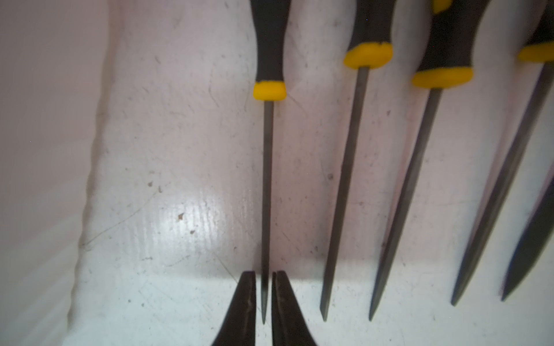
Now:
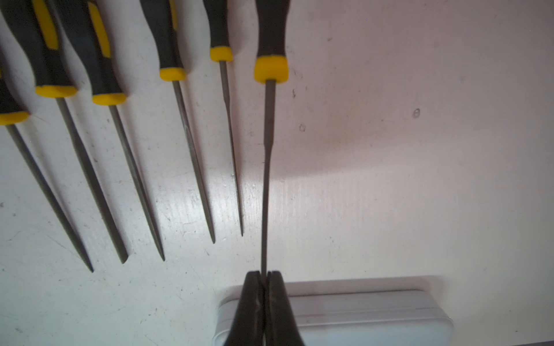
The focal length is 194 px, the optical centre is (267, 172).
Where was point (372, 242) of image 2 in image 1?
out of view
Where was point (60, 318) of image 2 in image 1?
out of view
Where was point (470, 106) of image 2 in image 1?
out of view
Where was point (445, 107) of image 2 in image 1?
out of view
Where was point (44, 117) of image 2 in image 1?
[296, 97]
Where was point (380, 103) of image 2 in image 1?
out of view
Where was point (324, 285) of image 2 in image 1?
out of view
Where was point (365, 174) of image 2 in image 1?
out of view
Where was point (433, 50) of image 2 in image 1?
out of view
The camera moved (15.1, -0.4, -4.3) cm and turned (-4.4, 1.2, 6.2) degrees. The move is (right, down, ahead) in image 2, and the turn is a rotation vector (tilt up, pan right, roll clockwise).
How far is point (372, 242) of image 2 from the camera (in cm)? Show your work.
Match in image 1: out of view, so can't triangulate
Depth by eye ~ 16.5 cm
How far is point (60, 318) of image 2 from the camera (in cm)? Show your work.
Match in image 1: out of view, so can't triangulate
Depth by eye ~ 18.0 cm
